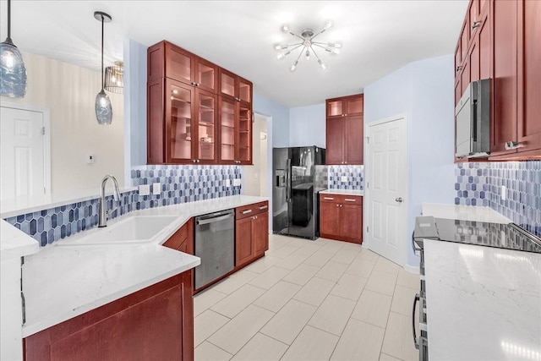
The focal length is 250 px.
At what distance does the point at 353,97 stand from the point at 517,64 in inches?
145

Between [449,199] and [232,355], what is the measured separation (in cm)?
297

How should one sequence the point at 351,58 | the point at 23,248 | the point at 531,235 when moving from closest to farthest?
1. the point at 23,248
2. the point at 531,235
3. the point at 351,58

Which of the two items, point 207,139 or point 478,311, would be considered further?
point 207,139

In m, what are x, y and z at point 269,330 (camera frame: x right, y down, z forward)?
(-0.01, 1.26, 2.12)

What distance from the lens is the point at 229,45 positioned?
276cm

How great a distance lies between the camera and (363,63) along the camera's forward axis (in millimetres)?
3223

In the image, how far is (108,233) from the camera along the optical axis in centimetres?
182

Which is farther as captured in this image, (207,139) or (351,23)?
(207,139)

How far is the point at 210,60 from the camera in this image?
10.3ft

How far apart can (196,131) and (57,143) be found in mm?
1901

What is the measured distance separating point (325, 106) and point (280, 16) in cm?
291

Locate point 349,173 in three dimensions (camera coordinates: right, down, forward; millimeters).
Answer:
(1548, -132, 4938)

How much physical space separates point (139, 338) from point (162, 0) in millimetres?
2353

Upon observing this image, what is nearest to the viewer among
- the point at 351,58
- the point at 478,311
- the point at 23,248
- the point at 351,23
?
the point at 23,248

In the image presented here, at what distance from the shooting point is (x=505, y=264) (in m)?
1.28

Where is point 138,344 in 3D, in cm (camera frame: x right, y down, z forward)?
(-56, 70, 108)

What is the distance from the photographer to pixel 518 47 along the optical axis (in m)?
1.04

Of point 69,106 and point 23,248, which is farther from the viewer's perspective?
point 69,106

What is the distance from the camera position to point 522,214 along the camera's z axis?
1.87 m

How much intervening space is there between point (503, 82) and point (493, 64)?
0.21m

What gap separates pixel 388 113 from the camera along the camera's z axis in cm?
367

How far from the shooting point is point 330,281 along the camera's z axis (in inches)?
118
